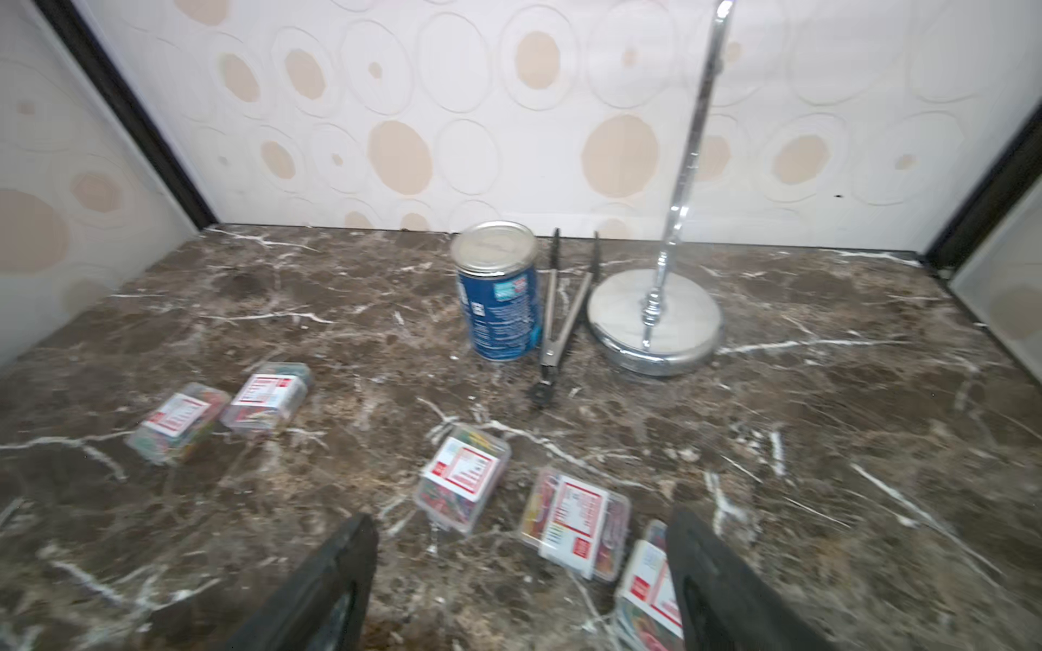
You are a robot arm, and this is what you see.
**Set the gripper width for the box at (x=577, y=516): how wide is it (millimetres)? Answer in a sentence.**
In reality, the box at (x=577, y=516) is 70 millimetres wide.

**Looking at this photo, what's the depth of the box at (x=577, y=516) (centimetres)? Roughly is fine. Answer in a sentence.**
The camera is separated from the box at (x=577, y=516) by 26 centimetres.

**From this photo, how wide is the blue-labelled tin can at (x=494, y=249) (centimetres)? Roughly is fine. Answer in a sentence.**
The real width of the blue-labelled tin can at (x=494, y=249) is roughly 7 centimetres.

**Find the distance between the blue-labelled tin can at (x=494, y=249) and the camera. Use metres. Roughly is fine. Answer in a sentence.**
The camera is separated from the blue-labelled tin can at (x=494, y=249) by 0.34 metres.

